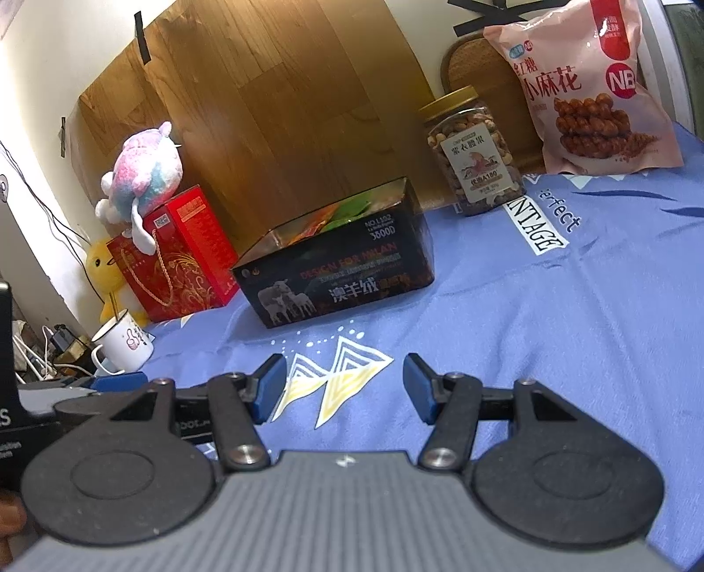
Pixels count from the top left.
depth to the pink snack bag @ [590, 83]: 22.9 centimetres.
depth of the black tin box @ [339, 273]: 32.1 centimetres.
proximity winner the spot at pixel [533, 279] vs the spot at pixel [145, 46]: The spot at pixel [533, 279].
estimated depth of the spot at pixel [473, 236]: 34.1 centimetres.
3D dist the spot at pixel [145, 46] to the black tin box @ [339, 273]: 56.7 centimetres.
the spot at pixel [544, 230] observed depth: 27.2 centimetres.
